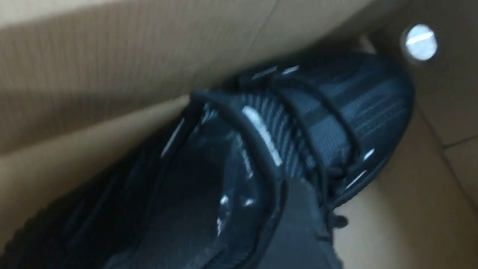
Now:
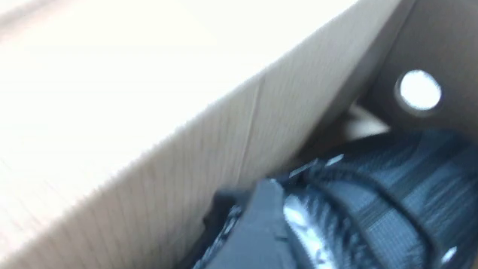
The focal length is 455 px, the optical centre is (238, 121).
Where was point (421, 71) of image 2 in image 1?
[427, 27]
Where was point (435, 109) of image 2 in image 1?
[425, 62]
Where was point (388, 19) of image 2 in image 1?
out of view
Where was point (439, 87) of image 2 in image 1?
[435, 44]
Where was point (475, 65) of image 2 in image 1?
[468, 34]
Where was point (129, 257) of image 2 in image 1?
on the gripper
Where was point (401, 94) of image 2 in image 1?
[405, 42]
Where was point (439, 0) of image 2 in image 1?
out of view
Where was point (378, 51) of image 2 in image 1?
out of view
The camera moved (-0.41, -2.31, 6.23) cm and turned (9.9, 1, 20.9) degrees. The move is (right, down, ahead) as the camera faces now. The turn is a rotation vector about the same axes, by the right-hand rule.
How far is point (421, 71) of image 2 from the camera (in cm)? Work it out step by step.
Same point in image 1: (427, 27)
Lens distortion: small
Without the rotation = (427, 27) rotated by (-9.9, -1, -20.9) degrees = (382, 49)
Parallax in x = 382 - 421 = -39 px
Pixels from centre = 382 - 238 = 144 px
Depth = (focal length × move right - pixels from centre × move ahead) / parallax = (455 × (-0.41) - 144 × 6.23) / (-39) = (-186.55 - 897.12) / (-39) = -1083.67 / (-39) = 27.8 cm
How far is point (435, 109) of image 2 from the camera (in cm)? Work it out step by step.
Same point in image 1: (425, 62)
Lens distortion: small
Without the rotation = (425, 62) rotated by (-9.9, -1, -20.9) degrees = (394, 80)
Parallax in x = 394 - 435 = -41 px
Pixels from centre = 394 - 238 = 156 px
Depth = (focal length × move right - pixels from centre × move ahead) / parallax = (455 × (-0.41) - 156 × 6.23) / (-41) = (-186.55 - 971.88) / (-41) = -1158.43 / (-41) = 28.3 cm
